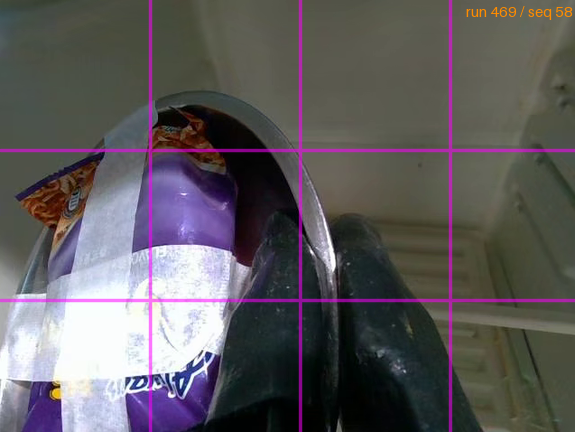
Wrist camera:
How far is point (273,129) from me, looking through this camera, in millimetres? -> 104
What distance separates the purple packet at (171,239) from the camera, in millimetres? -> 103
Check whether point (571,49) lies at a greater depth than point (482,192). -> nope
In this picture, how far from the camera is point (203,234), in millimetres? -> 106
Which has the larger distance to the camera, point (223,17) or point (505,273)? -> point (505,273)
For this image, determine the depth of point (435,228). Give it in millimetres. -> 461
